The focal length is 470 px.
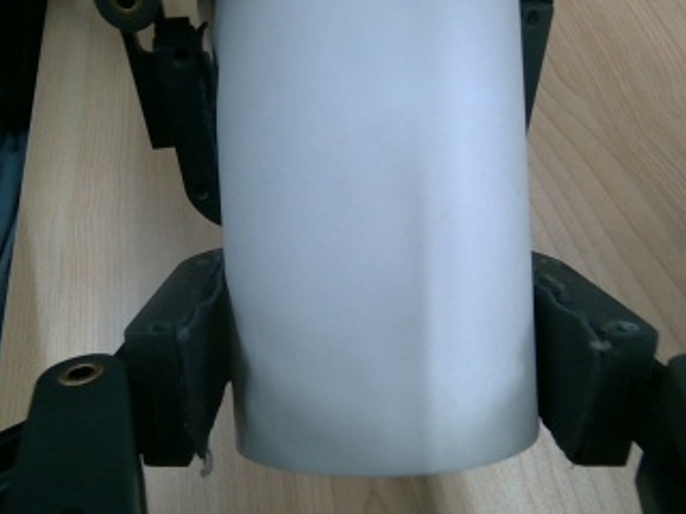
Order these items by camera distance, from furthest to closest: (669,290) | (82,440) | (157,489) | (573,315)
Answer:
(669,290), (157,489), (573,315), (82,440)

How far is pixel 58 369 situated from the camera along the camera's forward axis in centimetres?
6.5

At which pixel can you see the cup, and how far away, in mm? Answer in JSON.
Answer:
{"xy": [374, 215], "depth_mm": 70}

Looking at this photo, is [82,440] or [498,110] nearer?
[82,440]

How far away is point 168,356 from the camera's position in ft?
0.213

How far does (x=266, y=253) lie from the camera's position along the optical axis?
0.244ft

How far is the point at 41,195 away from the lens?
20.5cm

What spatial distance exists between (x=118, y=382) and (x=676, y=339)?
0.568ft

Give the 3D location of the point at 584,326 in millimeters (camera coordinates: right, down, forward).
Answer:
(36, 10, 71)

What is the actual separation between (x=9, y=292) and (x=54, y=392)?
0.516ft

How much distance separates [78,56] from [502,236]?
0.263 meters

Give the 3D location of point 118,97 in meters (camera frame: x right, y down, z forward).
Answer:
(-0.113, -0.081, 0.230)

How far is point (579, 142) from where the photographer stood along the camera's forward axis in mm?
199

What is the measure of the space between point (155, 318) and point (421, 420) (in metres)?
0.043

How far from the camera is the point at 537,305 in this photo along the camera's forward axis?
0.084 meters

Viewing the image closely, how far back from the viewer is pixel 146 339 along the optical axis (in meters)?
0.065

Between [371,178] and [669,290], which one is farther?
[669,290]

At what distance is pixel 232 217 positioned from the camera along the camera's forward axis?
80mm
